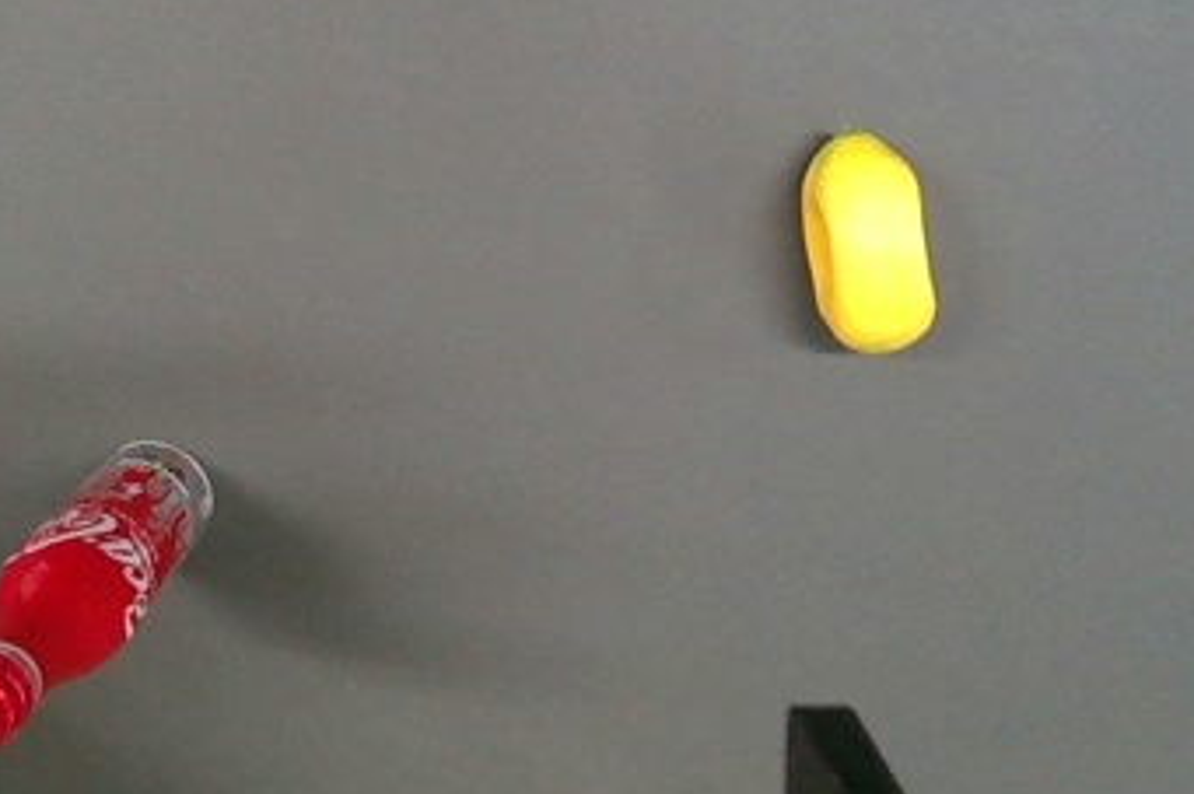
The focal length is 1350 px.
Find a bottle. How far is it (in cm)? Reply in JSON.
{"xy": [71, 592], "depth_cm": 46.7}
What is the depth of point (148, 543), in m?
0.513
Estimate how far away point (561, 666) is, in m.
0.592
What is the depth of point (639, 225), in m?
0.548
